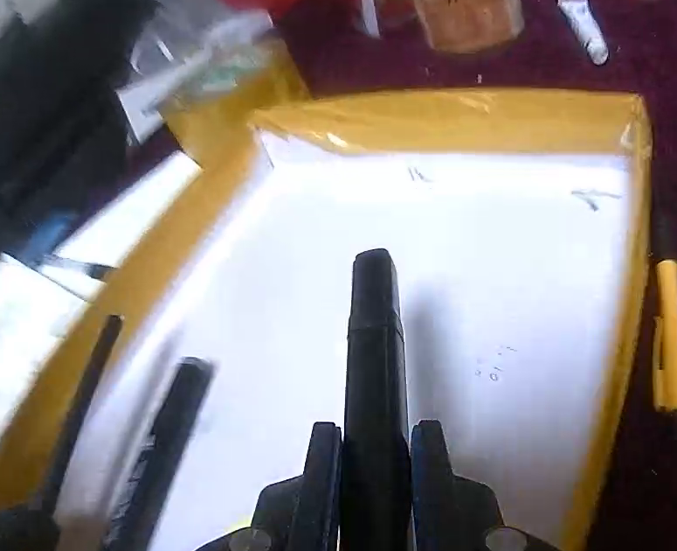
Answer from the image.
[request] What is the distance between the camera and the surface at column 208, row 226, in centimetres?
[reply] ~30 centimetres
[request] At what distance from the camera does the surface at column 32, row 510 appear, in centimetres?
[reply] ~16 centimetres
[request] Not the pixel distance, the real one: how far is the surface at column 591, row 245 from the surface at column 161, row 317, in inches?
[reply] ~8 inches
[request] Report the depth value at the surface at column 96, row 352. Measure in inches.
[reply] ~9 inches
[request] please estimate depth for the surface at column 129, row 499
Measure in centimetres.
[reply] ~19 centimetres
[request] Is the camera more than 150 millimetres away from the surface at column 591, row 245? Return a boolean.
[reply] true
